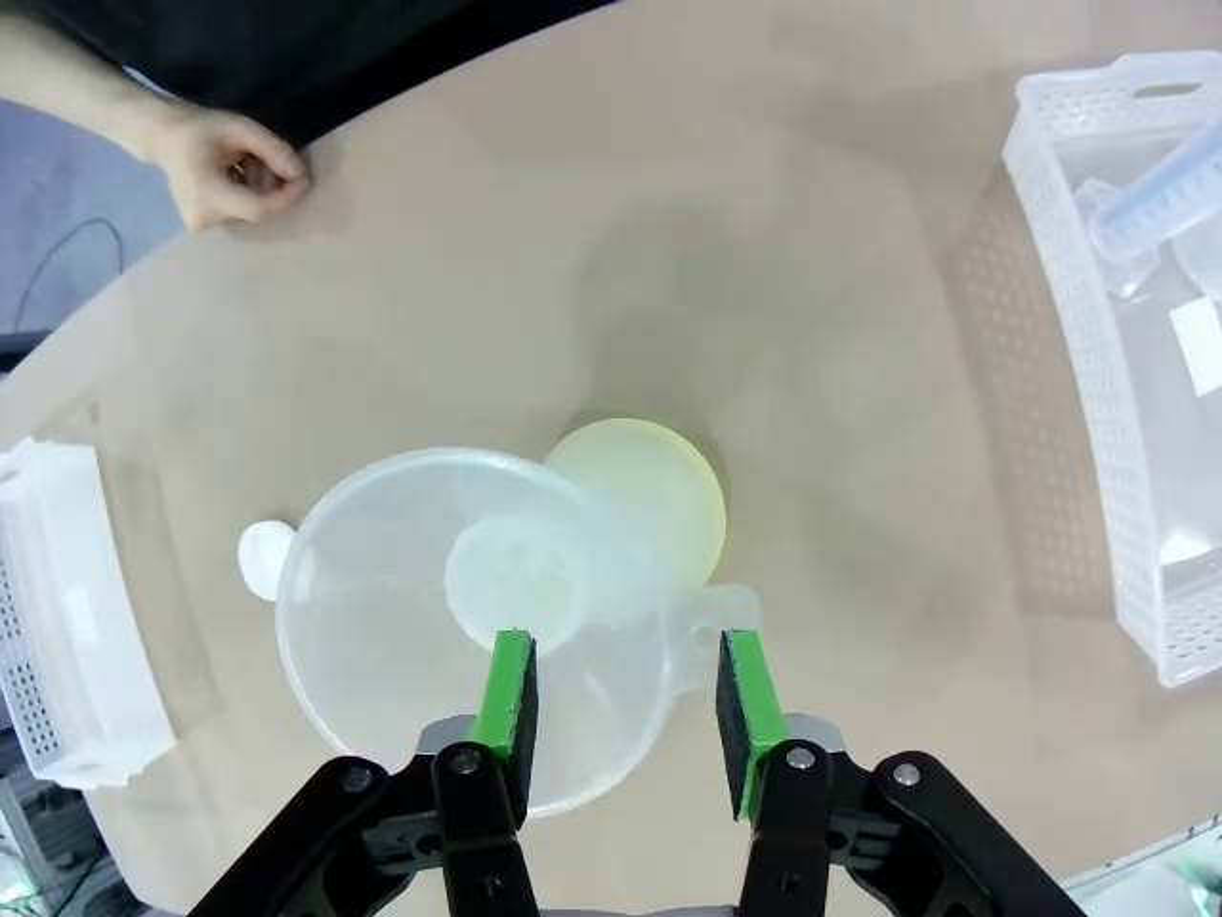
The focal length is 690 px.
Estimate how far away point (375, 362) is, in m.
0.398
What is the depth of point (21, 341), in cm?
133.2
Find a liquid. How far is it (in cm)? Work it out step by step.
Position in the image: (671, 490)
Opposite edges: (587, 425), (722, 545)
Apparent size = √((722 − 587)² + (545 − 425)²) = 181 px
Real size ≈ 9.1 cm
Distance from the camera = focal length × real size / apparent size = 690 × 9.1 / 181 = 34.7 cm
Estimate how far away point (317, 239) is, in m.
0.403
